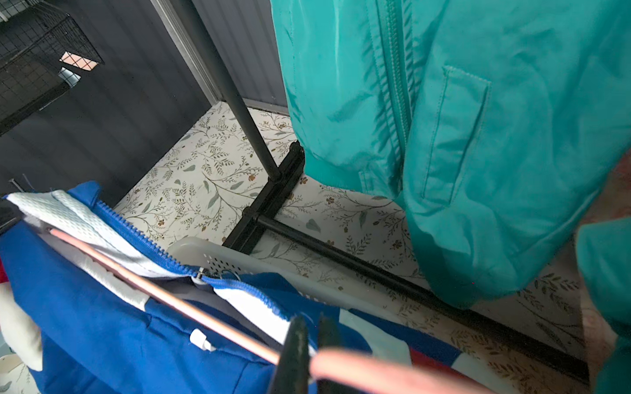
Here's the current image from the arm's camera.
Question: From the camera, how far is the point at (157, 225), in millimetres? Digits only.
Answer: 612

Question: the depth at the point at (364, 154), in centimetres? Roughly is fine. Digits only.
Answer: 29

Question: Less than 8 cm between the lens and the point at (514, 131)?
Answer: nope

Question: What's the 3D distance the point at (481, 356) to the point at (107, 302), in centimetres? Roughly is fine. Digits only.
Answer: 39

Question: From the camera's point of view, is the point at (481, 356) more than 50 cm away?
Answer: nope

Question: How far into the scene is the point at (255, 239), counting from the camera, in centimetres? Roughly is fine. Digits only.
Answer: 52

